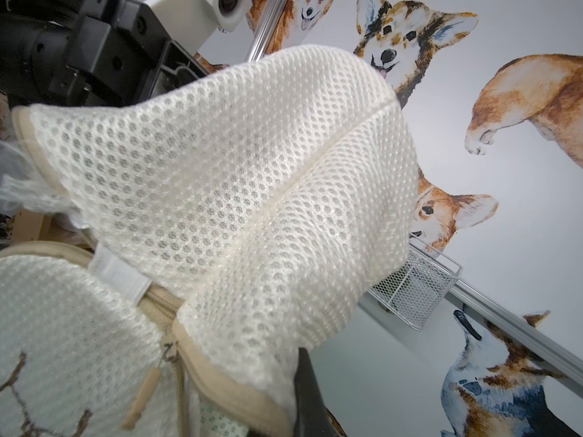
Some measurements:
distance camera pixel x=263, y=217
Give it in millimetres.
I'd estimate 121 millimetres.
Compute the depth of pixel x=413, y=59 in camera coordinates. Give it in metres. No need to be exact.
Roughly 0.56 metres.
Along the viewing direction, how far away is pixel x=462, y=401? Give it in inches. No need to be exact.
About 19 inches.
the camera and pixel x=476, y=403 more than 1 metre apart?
no
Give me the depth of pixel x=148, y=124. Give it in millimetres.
Around 94 millimetres.
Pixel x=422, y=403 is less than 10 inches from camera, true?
no
